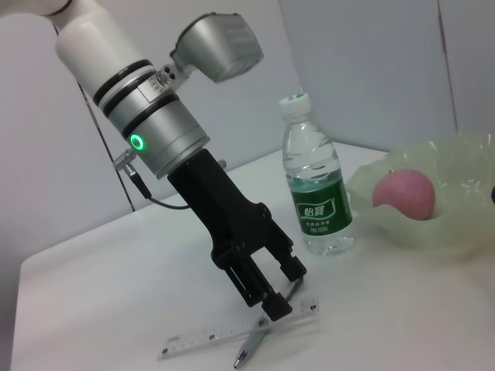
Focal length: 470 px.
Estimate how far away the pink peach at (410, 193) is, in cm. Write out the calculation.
True span ≈ 6.2 cm
Edges: (379, 182), (434, 201)
Span in pixels = √((434 − 379)² + (201 − 182)²) = 58 px
Depth = focal length × true span ÷ span in pixels = 470 × 6.2 ÷ 58 = 50.2 cm
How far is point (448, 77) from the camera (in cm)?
60.2
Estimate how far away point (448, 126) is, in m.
0.636
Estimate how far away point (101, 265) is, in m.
0.688
